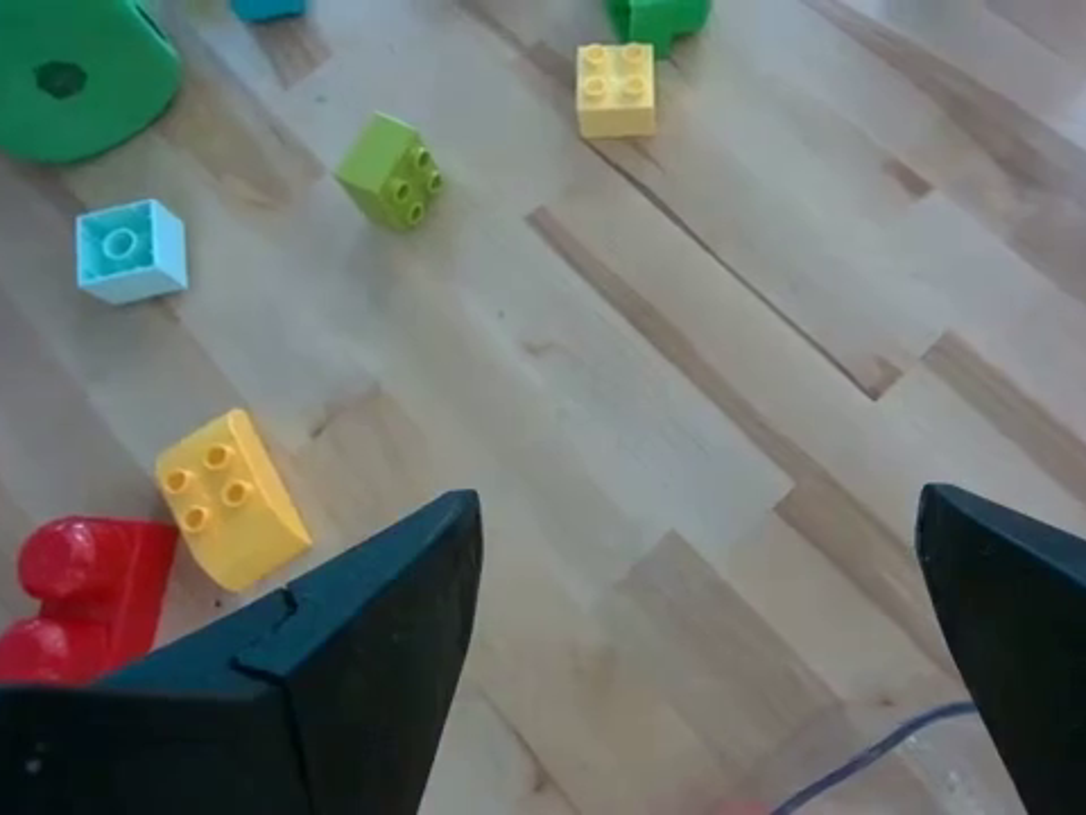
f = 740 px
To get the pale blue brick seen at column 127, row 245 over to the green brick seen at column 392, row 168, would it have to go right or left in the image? right
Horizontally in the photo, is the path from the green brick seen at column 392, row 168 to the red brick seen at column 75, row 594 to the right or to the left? left
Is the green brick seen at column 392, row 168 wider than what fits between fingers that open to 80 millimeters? No.
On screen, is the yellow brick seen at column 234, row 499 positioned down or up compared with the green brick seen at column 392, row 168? down
